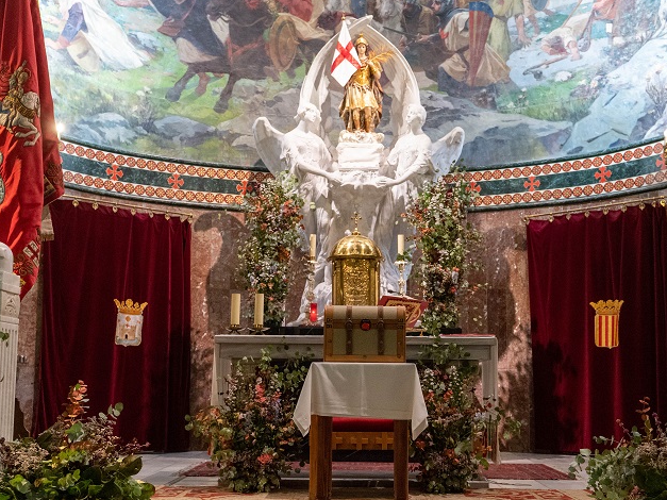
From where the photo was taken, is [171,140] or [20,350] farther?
[171,140]

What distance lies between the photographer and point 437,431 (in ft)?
21.9

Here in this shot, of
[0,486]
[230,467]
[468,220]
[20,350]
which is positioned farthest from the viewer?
[468,220]

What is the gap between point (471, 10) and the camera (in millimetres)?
11036

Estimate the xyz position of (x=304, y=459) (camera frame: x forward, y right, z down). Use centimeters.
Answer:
(698, -24, 175)

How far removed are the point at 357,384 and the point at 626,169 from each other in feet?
20.0

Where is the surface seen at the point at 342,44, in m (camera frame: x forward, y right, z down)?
(9.47, 0.10, -2.33)

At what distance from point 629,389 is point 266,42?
633 cm

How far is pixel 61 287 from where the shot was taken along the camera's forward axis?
31.3 ft

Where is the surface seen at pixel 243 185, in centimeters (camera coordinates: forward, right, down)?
(1082, -116, -83)

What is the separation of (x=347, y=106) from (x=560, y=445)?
4.62 m

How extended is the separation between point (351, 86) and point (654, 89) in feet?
11.9

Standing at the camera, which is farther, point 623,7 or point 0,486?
point 623,7

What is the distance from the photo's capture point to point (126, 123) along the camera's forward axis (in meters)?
10.5

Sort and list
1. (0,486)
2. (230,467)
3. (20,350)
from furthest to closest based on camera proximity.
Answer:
(20,350), (230,467), (0,486)

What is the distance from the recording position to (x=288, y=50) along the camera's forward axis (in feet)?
36.8

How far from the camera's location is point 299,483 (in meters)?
7.04

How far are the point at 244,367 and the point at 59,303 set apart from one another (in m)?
2.91

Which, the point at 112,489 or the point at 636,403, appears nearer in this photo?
the point at 112,489

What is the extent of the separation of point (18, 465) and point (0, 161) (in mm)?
2205

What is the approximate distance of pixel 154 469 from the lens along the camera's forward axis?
8125mm

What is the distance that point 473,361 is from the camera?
751cm

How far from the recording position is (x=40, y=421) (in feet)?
29.8
